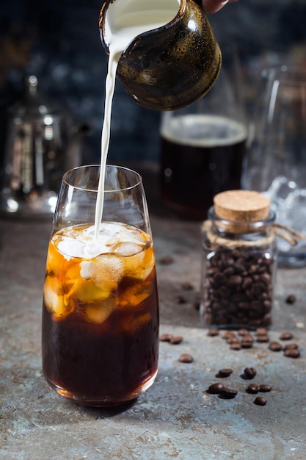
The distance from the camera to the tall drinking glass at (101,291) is 63 centimeters.
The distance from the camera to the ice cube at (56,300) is 64 centimeters.
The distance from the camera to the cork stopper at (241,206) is 74 centimeters.
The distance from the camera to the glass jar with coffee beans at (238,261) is 74 centimeters.
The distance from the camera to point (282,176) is 87 centimeters.
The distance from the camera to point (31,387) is 68 centimeters.
